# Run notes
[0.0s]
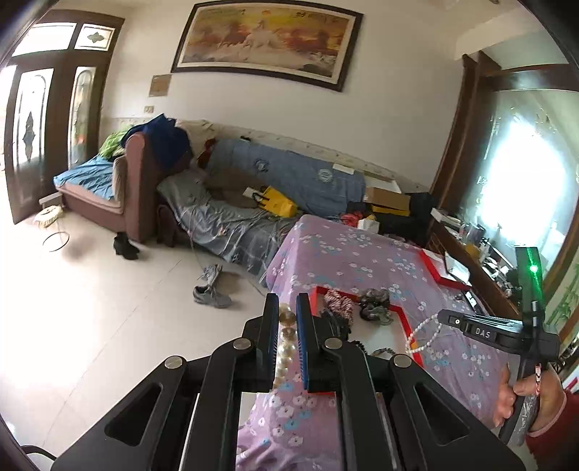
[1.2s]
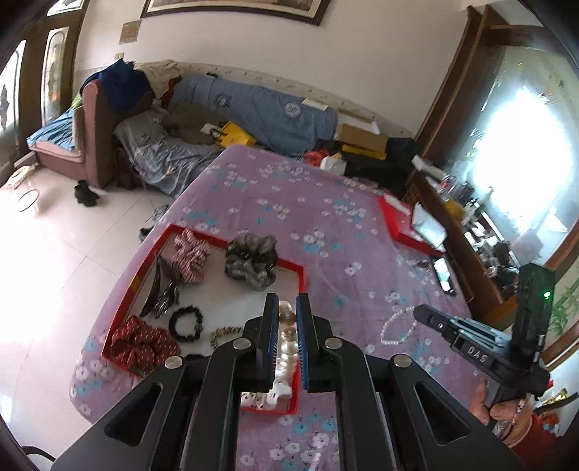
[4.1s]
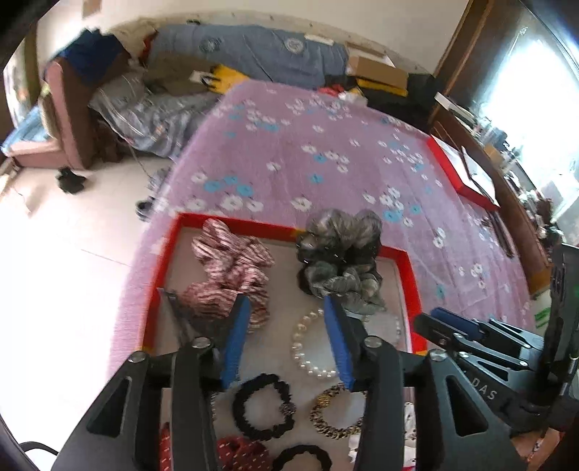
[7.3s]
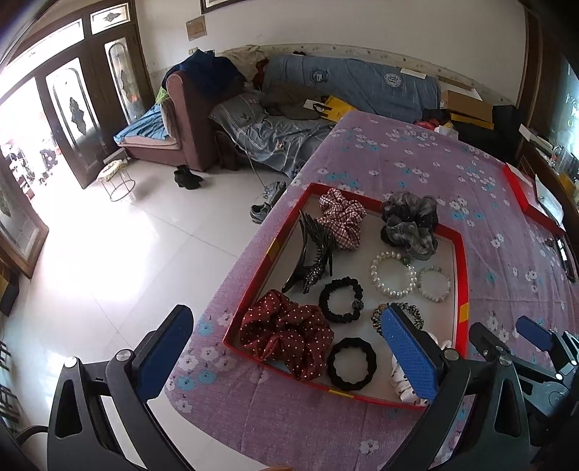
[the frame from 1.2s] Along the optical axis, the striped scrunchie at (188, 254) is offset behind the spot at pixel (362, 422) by 0.29 meters.
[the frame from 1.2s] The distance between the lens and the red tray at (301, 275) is 0.41 meters.
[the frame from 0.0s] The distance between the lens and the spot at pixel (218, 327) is 1.22 meters.
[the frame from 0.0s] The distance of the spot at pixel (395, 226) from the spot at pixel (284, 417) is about 1.60 meters.
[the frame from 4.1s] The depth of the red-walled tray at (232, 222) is 0.20 meters.
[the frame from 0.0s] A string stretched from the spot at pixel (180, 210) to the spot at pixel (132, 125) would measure 1.85 meters.
